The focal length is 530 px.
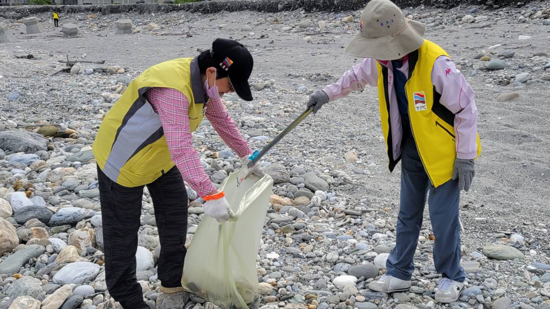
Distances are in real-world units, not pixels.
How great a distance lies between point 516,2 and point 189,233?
592 inches

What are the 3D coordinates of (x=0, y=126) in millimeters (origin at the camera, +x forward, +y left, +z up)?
(6779, 3355, 349)

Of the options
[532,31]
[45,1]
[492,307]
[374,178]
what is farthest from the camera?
[45,1]

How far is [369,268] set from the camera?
318 cm

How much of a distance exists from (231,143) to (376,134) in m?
4.09

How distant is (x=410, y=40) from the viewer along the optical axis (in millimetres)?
2449

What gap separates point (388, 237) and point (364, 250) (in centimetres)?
30

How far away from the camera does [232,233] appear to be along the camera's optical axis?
8.23ft

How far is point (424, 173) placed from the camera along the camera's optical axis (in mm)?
2731

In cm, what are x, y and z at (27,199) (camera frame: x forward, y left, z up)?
(415, 186, -34)

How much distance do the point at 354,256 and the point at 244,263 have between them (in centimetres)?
106

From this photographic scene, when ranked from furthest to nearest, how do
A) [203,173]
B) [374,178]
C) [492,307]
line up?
1. [374,178]
2. [492,307]
3. [203,173]

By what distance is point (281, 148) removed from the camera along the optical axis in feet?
20.0

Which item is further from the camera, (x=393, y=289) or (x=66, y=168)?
(x=66, y=168)

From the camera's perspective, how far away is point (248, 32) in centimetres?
1909

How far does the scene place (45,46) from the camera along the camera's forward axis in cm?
1937

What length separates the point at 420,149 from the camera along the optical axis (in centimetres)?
257

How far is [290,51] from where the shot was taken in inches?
557

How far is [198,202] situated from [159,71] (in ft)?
7.33

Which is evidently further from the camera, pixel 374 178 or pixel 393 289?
pixel 374 178

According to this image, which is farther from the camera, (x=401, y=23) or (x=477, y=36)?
(x=477, y=36)

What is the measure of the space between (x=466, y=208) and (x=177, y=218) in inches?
101

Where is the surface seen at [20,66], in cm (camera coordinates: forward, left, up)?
(1261, 579, 200)
